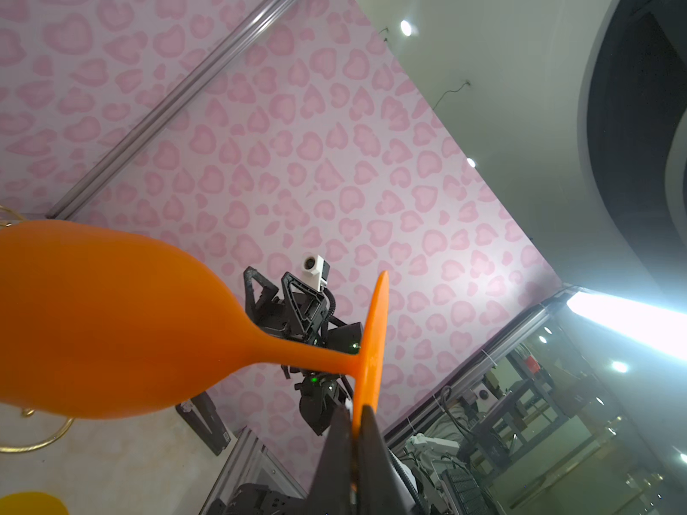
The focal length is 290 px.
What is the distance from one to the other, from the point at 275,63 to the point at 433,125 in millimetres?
440

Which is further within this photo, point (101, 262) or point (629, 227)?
point (629, 227)

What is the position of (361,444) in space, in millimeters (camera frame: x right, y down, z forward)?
(5, 46, 76)

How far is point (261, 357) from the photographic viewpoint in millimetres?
121

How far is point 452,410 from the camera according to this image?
0.769 meters

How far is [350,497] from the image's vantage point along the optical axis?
6.2cm

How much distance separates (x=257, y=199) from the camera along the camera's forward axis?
31.06 inches

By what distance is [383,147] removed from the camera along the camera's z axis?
0.772m

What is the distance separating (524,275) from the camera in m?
0.783

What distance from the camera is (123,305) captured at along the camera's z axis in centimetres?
10.6

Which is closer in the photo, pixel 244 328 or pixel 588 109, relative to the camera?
pixel 244 328

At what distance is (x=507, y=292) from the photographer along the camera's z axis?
78.9 cm

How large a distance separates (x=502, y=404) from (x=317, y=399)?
50.5cm

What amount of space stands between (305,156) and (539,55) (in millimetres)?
1683

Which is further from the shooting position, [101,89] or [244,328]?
[101,89]

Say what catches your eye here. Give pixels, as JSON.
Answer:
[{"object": "orange wine glass", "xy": [84, 322]}]

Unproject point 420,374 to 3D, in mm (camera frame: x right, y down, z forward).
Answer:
(219, 315, 816)

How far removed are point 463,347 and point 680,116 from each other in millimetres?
2096
